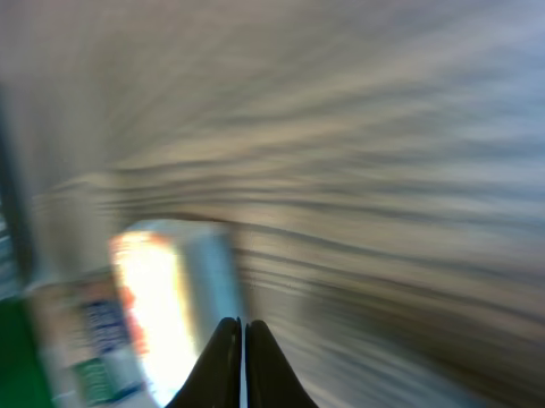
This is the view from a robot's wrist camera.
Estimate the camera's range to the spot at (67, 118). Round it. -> 27cm.
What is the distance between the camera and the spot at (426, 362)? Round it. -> 8cm.
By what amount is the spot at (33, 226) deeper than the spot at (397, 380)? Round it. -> 46cm.
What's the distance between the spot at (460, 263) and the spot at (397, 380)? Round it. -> 4cm.
